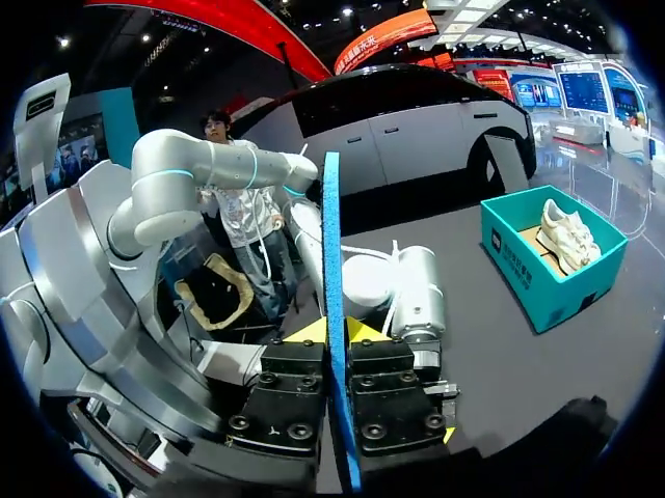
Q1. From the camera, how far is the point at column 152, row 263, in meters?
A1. 0.426

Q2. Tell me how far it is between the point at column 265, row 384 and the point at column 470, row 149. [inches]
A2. 108.7

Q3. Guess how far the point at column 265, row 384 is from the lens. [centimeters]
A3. 6.7

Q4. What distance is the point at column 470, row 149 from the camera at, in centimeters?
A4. 206.6

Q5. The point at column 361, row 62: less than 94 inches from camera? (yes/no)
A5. No.

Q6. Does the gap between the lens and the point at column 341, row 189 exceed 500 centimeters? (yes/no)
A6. No.

